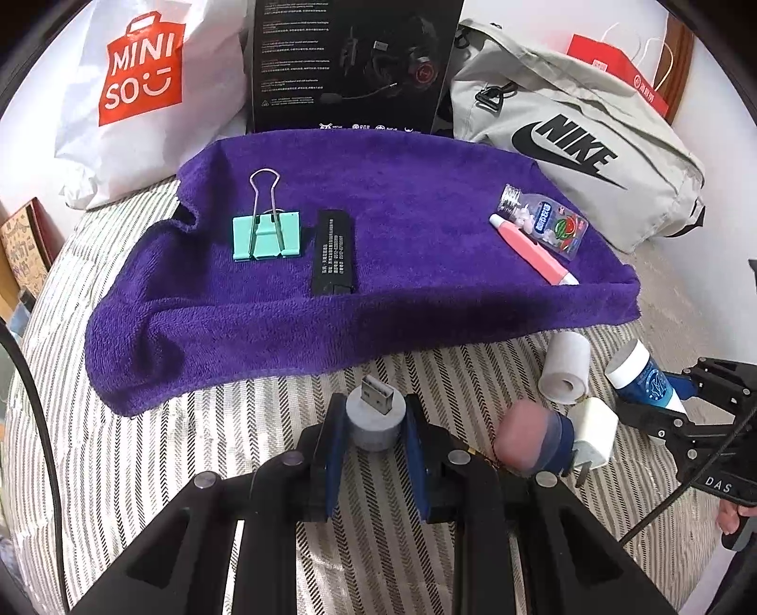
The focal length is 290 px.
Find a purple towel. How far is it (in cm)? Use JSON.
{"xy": [402, 213], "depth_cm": 20.4}
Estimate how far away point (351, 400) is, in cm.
10.8
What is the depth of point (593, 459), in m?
0.104
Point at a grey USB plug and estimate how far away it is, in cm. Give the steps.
Location: (376, 419)
Endpoints: (346, 406), (402, 423)
Span in the image = sqrt((402 - 346)^2 + (423 - 406)^2) = 59 px
True span: about 2.2 cm
Distance from the camera = focal length * true span / span in the image = 290 * 2.2 / 59 = 10.8 cm
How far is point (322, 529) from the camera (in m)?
0.096
